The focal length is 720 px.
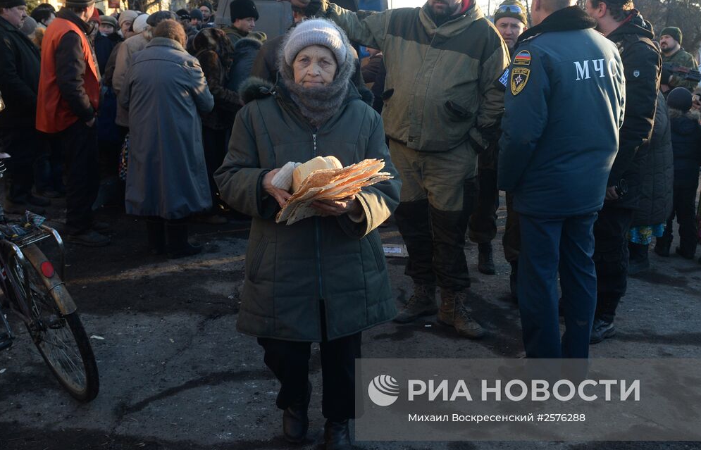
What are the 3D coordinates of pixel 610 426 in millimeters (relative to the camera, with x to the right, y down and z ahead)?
(1286, 995, 3587)

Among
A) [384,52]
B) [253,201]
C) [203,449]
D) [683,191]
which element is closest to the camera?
[253,201]

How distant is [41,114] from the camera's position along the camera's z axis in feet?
20.4

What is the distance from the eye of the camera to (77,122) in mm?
6302

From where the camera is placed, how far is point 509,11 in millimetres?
6310

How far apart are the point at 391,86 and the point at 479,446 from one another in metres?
2.37

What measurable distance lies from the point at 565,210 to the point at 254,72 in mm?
3134

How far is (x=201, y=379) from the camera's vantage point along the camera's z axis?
4057 mm

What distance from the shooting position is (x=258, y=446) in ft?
11.1

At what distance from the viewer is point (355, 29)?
15.4 feet

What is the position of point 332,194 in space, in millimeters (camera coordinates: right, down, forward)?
(-66, -111, 2604)

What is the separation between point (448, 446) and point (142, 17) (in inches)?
254

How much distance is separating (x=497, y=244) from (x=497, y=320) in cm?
195

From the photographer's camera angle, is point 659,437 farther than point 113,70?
No

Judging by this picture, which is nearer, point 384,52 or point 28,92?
point 384,52

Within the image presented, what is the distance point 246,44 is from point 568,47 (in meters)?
4.06

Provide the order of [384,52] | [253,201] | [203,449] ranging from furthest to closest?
1. [384,52]
2. [203,449]
3. [253,201]

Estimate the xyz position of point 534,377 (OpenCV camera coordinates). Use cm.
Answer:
(99, 82, 390)

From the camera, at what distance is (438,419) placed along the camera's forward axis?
364 cm

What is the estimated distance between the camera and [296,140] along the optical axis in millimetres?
2969

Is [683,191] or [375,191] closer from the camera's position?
[375,191]

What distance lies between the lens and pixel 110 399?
12.5ft

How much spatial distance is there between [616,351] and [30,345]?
11.8 feet
